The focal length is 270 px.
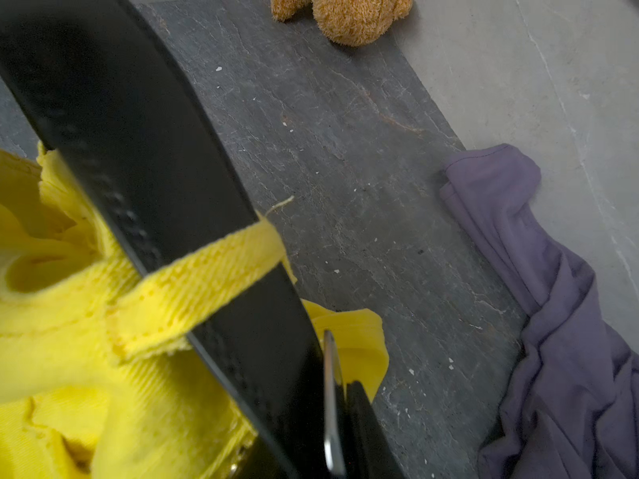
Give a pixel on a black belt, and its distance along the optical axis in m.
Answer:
[141, 144], 0.056 m

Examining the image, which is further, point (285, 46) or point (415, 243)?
point (285, 46)

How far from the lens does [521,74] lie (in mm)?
352

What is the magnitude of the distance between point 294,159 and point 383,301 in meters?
0.212

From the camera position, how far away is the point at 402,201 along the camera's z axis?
0.379 m

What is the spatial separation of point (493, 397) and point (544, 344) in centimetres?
9.2

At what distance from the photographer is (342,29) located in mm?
388

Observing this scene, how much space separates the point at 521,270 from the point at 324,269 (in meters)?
0.258

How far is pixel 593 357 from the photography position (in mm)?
316

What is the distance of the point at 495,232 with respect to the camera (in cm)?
36.4

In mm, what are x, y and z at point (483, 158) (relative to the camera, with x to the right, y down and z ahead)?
(235, -108, 380)

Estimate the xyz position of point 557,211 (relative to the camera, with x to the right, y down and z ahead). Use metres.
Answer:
(0.329, -0.036, 0.365)

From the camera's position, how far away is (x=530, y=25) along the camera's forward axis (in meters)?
0.328

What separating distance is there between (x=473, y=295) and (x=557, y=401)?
0.446 ft

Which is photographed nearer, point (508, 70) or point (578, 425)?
point (578, 425)

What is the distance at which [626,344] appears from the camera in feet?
1.118

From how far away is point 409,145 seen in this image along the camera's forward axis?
1.366 feet
